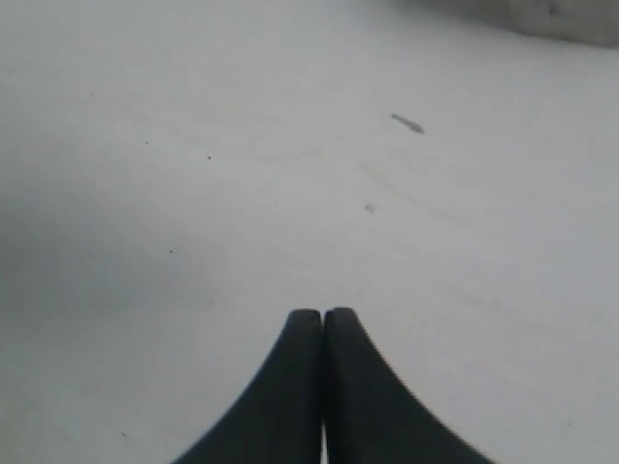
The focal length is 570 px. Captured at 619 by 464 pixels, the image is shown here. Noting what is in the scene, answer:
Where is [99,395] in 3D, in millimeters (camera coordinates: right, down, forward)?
(-91, 70, 255)

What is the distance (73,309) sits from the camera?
0.269m

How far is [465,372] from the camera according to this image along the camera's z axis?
0.186 meters

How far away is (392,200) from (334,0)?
0.086 metres

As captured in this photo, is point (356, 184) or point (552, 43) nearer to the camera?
point (552, 43)

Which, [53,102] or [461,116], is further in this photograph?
[53,102]

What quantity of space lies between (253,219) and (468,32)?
0.107 meters

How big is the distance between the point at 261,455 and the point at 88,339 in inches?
8.46

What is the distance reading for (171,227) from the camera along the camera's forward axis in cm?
24.9

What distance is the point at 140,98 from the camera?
10.50 inches

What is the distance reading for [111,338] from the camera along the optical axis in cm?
25.6

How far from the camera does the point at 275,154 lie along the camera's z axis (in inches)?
9.00

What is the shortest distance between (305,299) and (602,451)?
0.104 m

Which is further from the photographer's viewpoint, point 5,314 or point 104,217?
point 5,314

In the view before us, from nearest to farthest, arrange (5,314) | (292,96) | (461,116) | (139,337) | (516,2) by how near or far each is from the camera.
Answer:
(516,2) → (461,116) → (292,96) → (139,337) → (5,314)

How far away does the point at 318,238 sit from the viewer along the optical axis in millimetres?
215

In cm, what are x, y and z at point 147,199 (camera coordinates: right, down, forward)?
(-7.3, -1.5, 25.7)

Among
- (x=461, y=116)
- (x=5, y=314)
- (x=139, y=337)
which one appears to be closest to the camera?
(x=461, y=116)

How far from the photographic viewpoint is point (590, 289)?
17.2cm

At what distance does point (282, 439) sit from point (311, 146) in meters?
0.159

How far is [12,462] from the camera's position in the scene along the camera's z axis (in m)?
0.274

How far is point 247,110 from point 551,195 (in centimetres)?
12.4

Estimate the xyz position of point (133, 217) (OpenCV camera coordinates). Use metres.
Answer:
(-0.080, -0.007, 0.260)
